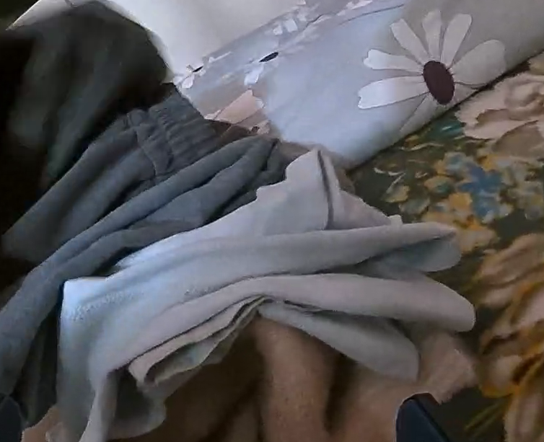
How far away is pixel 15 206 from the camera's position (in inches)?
8.32

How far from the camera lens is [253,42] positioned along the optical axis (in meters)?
0.97

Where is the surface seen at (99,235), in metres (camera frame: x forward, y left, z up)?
(0.195, 0.080, -0.006)

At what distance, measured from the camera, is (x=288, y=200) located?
0.597 ft

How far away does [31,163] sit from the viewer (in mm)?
219

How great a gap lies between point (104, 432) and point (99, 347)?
3.2cm

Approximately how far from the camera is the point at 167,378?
5.59 inches

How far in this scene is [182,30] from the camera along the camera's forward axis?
1459 mm

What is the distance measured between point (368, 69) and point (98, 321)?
0.36 m

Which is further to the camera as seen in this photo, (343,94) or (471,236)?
(343,94)

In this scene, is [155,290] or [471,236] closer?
[155,290]

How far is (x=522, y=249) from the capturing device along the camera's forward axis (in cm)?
22.7

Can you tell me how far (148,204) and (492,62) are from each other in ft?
1.12

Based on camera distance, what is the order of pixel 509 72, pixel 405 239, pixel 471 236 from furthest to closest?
pixel 509 72, pixel 471 236, pixel 405 239

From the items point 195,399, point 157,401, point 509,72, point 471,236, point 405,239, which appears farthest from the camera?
point 509,72

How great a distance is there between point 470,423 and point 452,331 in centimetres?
4.4

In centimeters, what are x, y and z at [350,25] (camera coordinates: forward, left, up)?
(52.2, -10.6, 24.9)

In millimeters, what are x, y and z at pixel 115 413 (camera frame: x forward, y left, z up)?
(140, 55, -68)

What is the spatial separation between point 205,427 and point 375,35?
0.42 m

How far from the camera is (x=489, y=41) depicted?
365mm

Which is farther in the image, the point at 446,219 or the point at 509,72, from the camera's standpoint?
the point at 509,72

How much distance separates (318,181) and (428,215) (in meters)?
0.14

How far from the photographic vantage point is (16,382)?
15.1 cm
